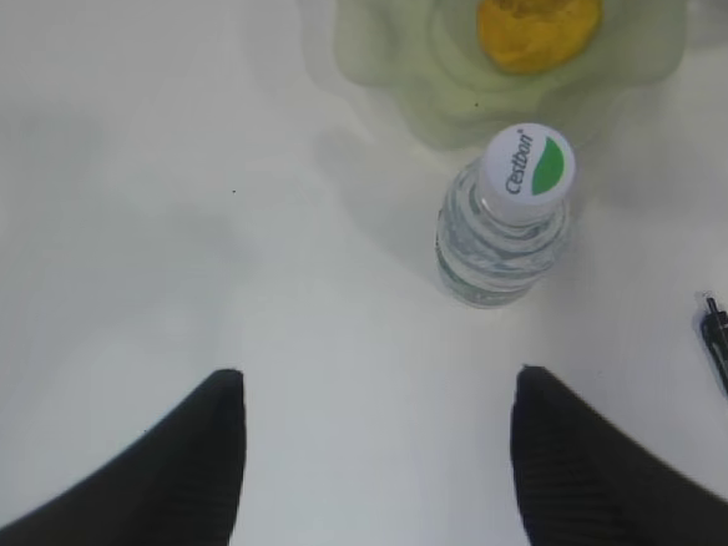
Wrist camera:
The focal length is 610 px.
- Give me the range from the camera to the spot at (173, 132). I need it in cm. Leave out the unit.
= 42.5
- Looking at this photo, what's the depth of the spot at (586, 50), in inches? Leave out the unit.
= 15.2
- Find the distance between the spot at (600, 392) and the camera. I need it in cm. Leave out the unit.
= 36.1
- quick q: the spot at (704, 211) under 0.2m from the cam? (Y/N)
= N
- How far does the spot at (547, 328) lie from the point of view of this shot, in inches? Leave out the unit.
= 14.6
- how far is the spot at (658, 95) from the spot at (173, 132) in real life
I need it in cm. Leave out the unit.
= 32.1
